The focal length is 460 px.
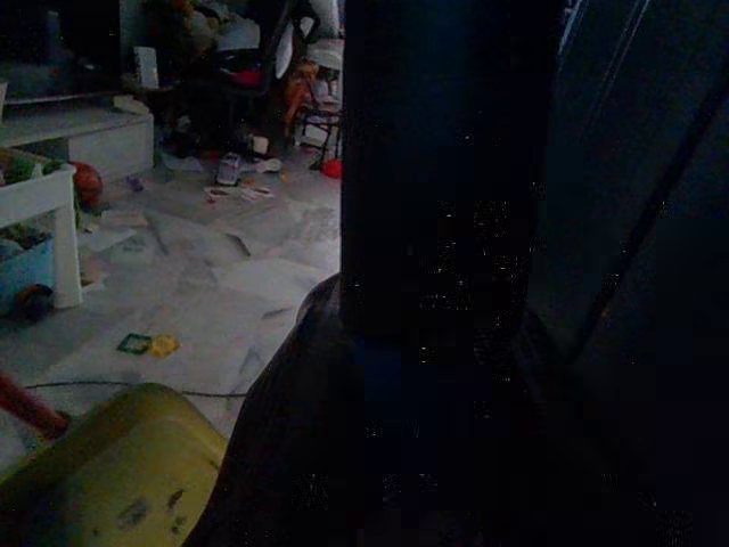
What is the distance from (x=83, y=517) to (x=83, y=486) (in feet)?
0.10

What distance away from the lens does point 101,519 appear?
48.1 cm

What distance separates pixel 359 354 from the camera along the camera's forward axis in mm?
61

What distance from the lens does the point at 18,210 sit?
101.1 cm

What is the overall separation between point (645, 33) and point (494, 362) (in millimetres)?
372

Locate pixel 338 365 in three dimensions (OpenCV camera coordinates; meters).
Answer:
(-0.003, 0.013, 0.061)

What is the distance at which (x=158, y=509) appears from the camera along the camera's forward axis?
1.667ft

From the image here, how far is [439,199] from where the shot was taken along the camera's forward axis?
54mm

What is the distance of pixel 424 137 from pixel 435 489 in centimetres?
4.3

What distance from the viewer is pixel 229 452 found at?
0.203 feet

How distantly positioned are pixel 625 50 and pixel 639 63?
0.55 inches

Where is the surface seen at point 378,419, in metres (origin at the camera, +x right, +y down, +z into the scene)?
(0.002, 0.019, 0.059)

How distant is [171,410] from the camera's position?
56.1 centimetres

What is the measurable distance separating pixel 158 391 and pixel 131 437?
0.06 m

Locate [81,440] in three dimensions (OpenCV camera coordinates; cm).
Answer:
(-29.6, 18.0, 48.4)

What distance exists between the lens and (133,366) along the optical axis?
114.0cm

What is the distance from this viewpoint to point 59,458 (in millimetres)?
473
